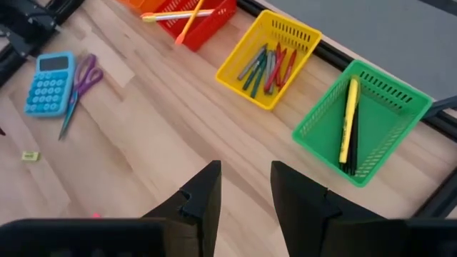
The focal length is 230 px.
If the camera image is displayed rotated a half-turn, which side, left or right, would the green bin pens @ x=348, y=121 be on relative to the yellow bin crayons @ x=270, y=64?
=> Left
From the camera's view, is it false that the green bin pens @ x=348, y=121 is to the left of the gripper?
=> Yes
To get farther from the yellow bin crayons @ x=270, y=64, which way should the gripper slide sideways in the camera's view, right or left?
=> Left
